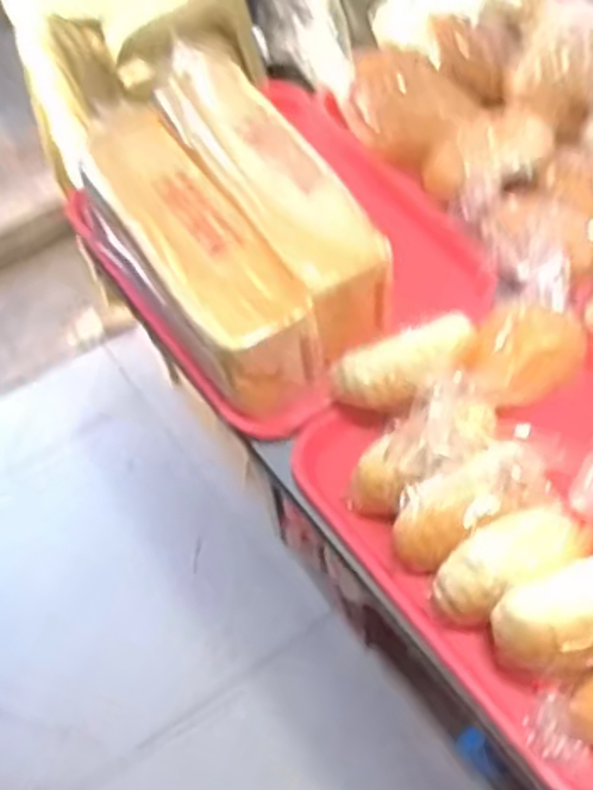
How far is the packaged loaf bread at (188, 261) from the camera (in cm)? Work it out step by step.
Opposite edges: (105, 112), (299, 401)
Real size ≈ 33.0 cm
Size in the image = √((299 - 105)² + (401 - 112)²) = 348 px
Focal length ≈ 950 px
Depth = focal length × real size / size in the image = 950 × 33.0 / 348 = 90.1 cm
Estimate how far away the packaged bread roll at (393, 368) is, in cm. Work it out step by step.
Opposite edges: (331, 391), (474, 334)
Real size ≈ 13.2 cm
Size in the image = √((474 - 331)² + (391 - 334)²) = 154 px
Depth = focal length × real size / size in the image = 950 × 13.2 / 154 = 81.4 cm
